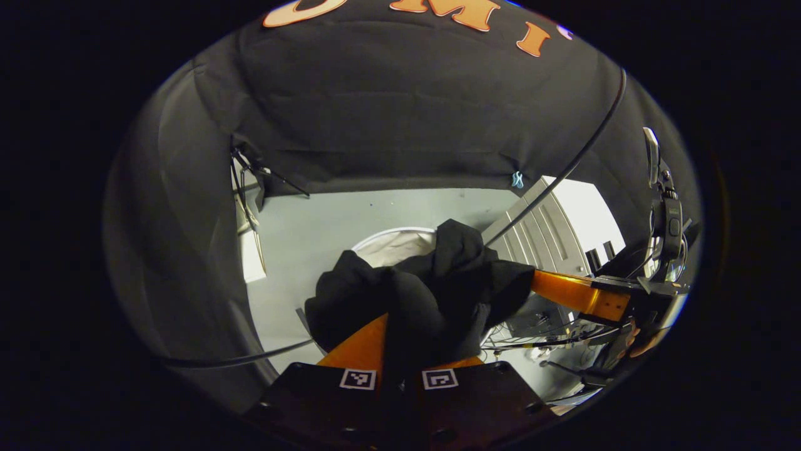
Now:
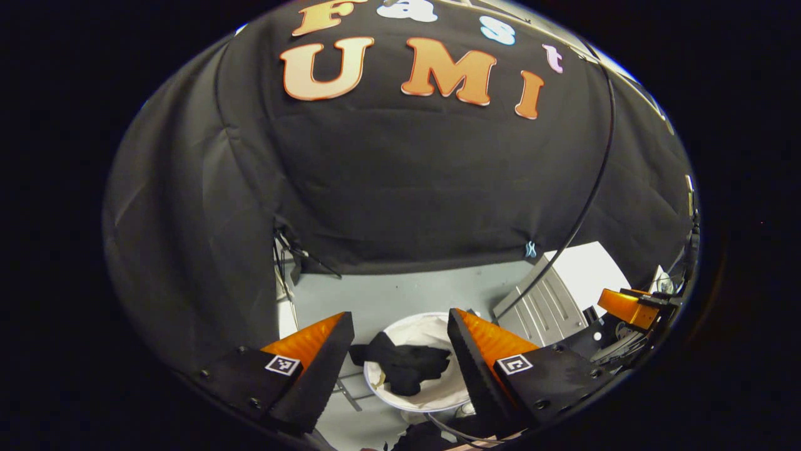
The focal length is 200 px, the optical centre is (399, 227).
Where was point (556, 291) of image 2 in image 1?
[555, 224]
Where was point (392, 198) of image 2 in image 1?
[367, 104]
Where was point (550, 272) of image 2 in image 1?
[549, 200]
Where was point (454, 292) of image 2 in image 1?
[434, 212]
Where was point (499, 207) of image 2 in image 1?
[490, 127]
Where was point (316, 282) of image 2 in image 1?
[282, 205]
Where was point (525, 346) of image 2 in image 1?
on the gripper
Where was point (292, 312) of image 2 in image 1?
[256, 243]
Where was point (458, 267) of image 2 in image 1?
[439, 190]
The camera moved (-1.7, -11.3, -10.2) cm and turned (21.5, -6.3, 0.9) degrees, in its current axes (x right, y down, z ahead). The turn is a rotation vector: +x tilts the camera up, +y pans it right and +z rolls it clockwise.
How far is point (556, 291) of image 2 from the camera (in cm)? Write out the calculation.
Match in image 1: (555, 224)
Lens distortion: too large to triangulate
Depth by eye: about 55.2 cm
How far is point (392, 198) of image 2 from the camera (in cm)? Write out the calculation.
Match in image 1: (367, 104)
Lens distortion: too large to triangulate
Depth by eye: about 83.8 cm
